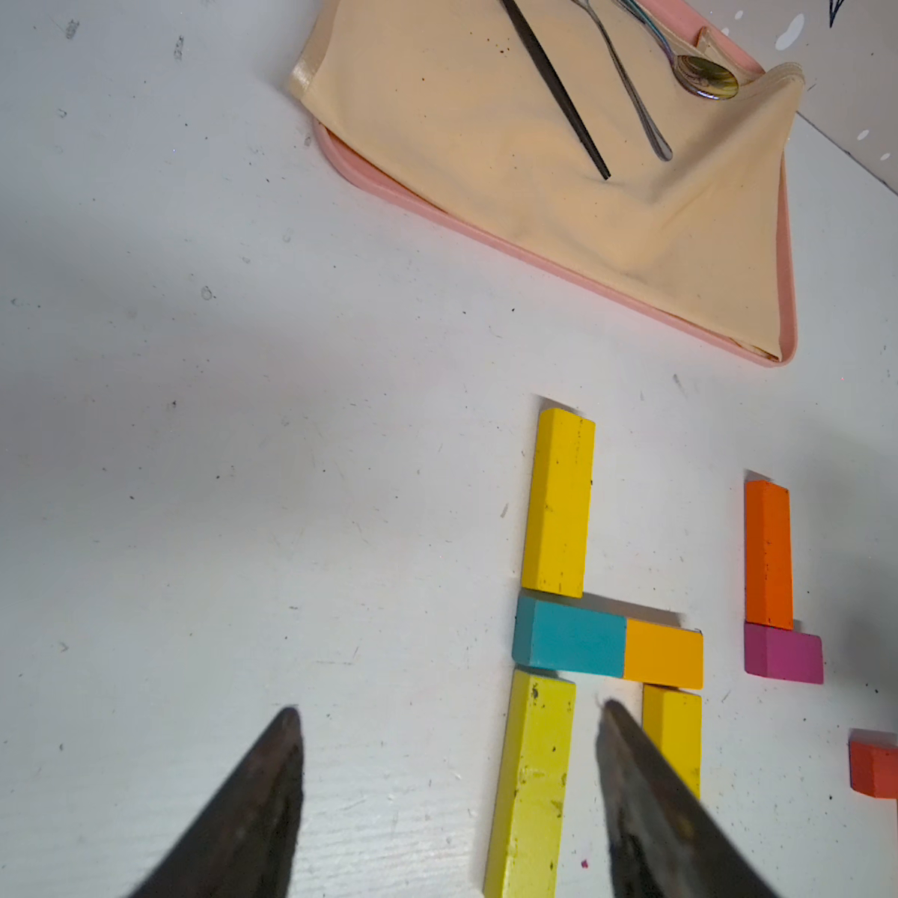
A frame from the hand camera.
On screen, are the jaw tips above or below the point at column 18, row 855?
Above.
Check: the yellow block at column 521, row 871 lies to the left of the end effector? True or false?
False.
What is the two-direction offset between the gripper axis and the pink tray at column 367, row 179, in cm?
Left 3.9 cm, then up 8.3 cm.
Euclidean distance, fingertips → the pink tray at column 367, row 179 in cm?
23.3 cm.
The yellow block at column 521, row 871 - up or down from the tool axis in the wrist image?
Down.
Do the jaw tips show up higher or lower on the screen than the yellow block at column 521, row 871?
Higher.
